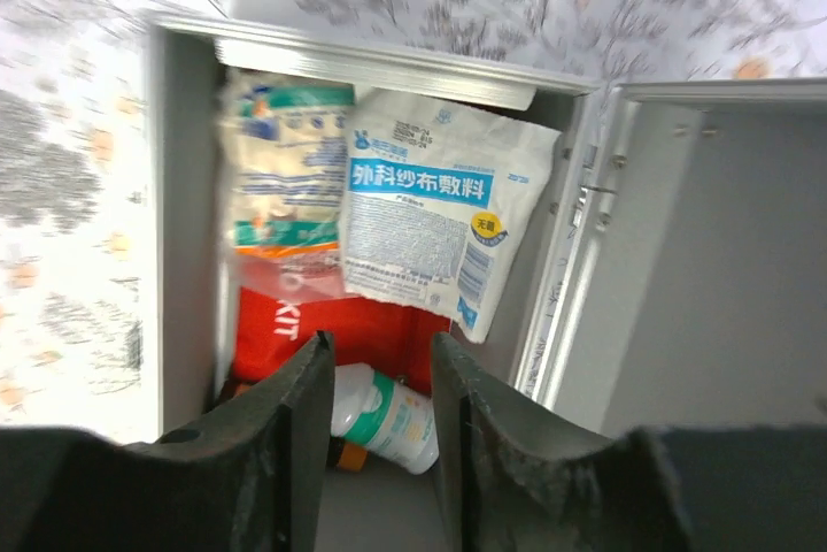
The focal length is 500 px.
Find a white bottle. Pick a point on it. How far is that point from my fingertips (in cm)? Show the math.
Where the fingertips would meet: at (382, 343), depth ~ 14.9 cm
White bottle: at (381, 413), depth ~ 28.8 cm
Forward = object depth - fingertip depth = 28.8 - 14.9 = 13.9 cm
Right of the fingertips ~ -0.1 cm
Down from the fingertips ~ 5.8 cm
Straight-line distance = sqrt(forward**2 + right**2 + down**2) = sqrt(13.9**2 + (-0.1)**2 + 5.8**2) = 15.1 cm
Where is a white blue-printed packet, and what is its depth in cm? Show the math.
Location: (449, 161)
Edge pixels: (348, 170), (521, 239)
Apparent span = sqrt((521 - 348)**2 + (239 - 170)**2) = 186 px
Physical span ~ 8.8 cm
Depth = focal length * physical span / apparent span = 500 * 8.8 / 186 = 23.7 cm
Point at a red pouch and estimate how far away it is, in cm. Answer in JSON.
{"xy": [385, 332], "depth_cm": 30.7}
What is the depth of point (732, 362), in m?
0.167
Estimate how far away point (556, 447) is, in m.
0.064
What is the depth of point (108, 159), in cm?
28.2
